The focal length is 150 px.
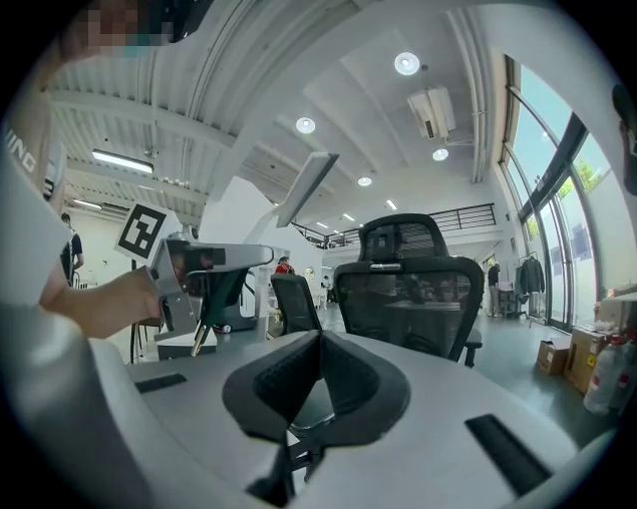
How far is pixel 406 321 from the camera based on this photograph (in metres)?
0.423

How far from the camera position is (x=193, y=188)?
2.495 m

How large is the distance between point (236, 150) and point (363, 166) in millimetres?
5337

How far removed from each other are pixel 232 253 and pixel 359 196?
6.615 meters

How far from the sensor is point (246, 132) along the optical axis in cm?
126.7

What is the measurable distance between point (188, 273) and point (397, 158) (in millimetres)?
6648

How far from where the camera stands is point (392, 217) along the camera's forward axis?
1.429 ft

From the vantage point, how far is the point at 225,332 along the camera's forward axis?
2.037 meters

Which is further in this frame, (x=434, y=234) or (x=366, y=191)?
(x=366, y=191)

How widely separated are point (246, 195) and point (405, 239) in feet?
12.905

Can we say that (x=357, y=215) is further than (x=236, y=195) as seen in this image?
Yes

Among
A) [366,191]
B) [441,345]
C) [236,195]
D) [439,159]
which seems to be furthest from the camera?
[366,191]

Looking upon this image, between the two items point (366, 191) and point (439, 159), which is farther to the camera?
point (366, 191)

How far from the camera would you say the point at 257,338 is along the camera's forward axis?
210.6 centimetres

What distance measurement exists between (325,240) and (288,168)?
3624mm

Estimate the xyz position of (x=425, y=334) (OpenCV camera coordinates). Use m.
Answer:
(0.333, 0.248, 0.377)

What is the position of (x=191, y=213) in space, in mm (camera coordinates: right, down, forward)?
(-3744, -1197, 3616)

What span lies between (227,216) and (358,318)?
11.009ft

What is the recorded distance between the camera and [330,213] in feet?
21.768

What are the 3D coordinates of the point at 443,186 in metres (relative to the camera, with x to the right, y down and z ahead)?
(4.220, -2.301, 3.969)

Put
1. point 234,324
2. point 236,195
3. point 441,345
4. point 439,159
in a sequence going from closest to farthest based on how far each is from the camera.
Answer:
point 441,345, point 234,324, point 236,195, point 439,159

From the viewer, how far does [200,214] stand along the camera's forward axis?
12.208ft

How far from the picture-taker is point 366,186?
5.904m
